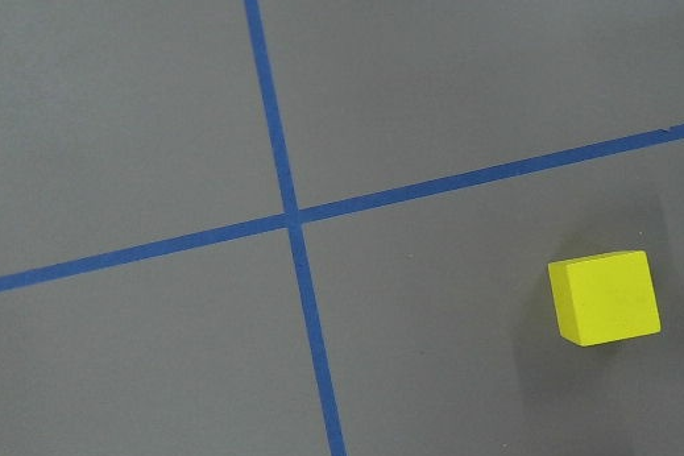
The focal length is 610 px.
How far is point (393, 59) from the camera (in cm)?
42.8
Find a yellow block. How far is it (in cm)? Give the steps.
Position in the image: (602, 291)
Endpoints: (555, 306), (652, 288)
Span in pixels = sqrt((652 - 555)^2 + (306 - 288)^2) = 99 px
Physical span: about 6.1 cm
Depth = focal length * physical span / span in pixels = 610 * 6.1 / 99 = 37.6 cm
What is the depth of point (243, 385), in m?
0.413
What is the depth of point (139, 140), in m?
0.426
